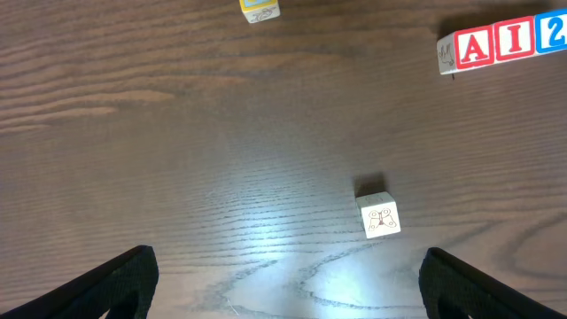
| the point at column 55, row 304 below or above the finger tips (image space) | below |
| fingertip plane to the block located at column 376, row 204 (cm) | 13.5 |
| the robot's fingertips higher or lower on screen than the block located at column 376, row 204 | lower |
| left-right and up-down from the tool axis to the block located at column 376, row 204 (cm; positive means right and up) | 7.9, -7.1 |
